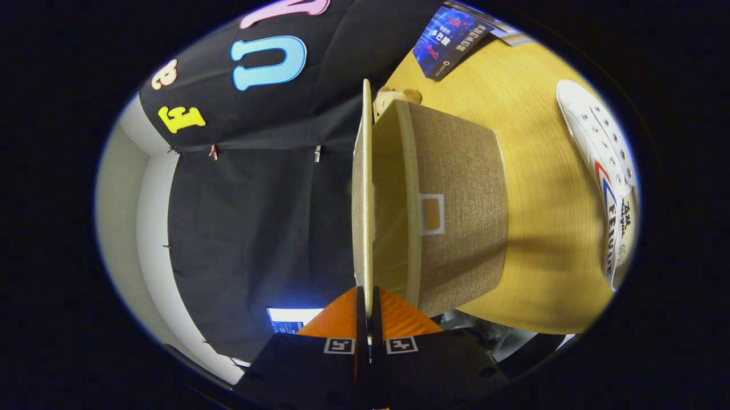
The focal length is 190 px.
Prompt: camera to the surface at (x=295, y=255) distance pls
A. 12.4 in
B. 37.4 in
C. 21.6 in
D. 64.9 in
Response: B.

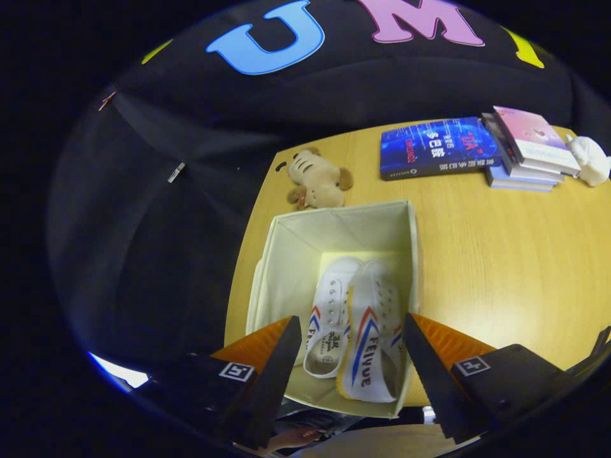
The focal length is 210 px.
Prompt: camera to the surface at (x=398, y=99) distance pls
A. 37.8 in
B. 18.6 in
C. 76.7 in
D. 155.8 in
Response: B.

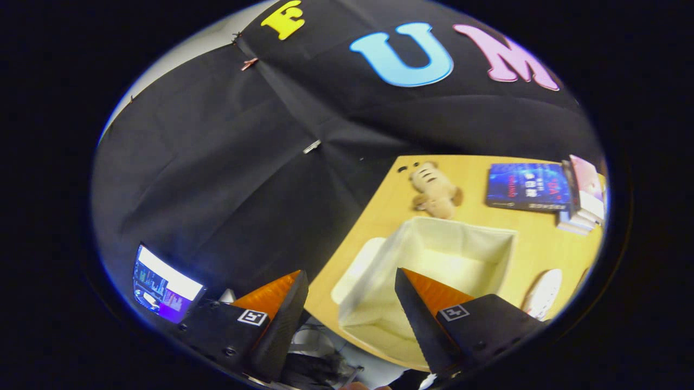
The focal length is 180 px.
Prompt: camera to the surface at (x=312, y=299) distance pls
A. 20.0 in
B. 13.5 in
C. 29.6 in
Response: A.

